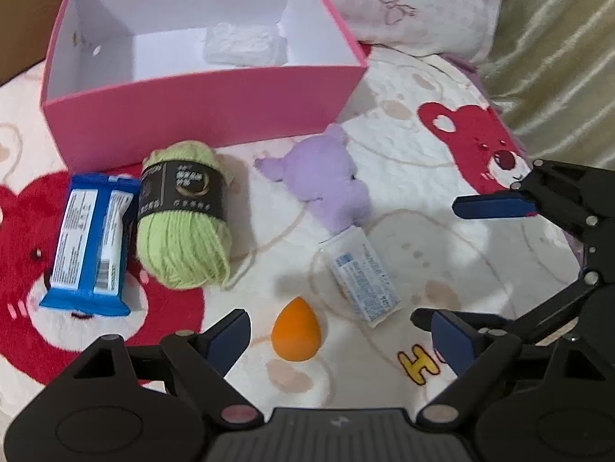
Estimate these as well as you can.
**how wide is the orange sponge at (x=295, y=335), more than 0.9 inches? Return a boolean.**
true

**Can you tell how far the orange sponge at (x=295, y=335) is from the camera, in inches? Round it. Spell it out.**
ten inches

